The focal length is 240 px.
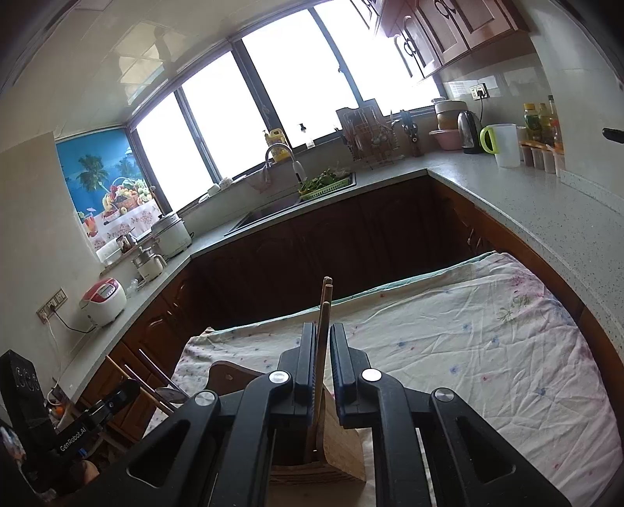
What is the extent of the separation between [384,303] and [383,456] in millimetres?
393

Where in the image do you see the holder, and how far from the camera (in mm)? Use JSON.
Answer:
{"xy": [339, 452], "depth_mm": 153}

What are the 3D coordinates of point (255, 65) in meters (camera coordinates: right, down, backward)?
(-0.483, -1.582, -1.337)

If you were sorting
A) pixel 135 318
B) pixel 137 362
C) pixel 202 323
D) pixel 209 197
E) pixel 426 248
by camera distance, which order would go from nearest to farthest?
pixel 137 362 < pixel 135 318 < pixel 426 248 < pixel 202 323 < pixel 209 197

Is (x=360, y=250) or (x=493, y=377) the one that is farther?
(x=360, y=250)

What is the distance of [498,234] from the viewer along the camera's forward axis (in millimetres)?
471

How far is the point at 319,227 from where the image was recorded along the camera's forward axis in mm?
1179

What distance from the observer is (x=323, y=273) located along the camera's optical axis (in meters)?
1.320

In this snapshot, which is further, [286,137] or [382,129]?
[286,137]

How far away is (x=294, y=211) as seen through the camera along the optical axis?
1.149 meters

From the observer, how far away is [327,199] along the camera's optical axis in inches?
43.07

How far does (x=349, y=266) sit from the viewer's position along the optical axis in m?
1.276

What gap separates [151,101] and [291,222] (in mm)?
1964

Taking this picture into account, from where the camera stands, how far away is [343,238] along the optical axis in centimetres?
119.4

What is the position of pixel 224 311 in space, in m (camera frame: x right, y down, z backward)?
(-0.649, 0.309, -1.575)

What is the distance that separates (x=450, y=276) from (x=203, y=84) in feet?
7.353

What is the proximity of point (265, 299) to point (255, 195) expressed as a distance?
778 mm

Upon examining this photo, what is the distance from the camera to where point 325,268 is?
1.298 meters
